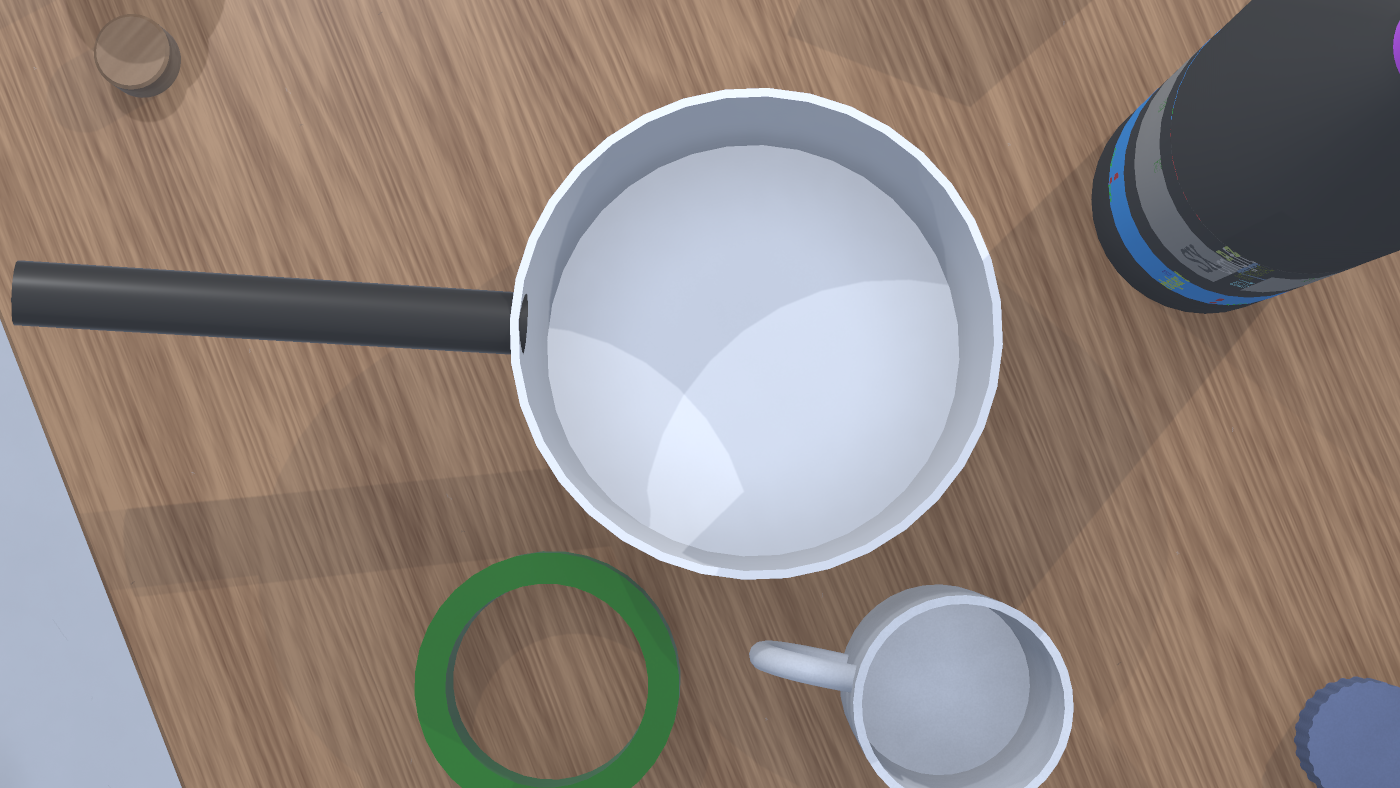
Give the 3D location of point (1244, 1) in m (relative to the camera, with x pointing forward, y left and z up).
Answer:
(0.867, -0.212, 0.153)

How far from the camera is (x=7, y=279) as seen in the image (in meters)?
0.87

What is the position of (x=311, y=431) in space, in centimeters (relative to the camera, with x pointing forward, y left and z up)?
(86.4, 15.0, -1.5)

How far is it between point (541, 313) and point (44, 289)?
182mm

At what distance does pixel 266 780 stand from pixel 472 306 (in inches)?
8.61

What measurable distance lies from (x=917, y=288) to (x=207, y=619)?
30.2 cm

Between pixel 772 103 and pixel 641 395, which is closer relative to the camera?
pixel 772 103

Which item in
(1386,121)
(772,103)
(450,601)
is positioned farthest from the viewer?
(450,601)

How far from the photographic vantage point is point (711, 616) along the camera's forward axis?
0.86 meters

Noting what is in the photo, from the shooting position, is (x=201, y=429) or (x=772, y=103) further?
(x=201, y=429)

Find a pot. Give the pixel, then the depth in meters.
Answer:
(684, 330), 0.860 meters

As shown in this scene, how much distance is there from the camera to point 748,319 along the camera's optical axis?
0.86 metres

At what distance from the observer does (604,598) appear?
836 millimetres

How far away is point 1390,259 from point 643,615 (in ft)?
1.05

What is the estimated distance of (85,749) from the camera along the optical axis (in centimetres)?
157.3

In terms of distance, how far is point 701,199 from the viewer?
0.86 m

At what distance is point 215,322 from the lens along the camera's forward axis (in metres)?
0.76

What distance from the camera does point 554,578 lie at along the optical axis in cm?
83.6
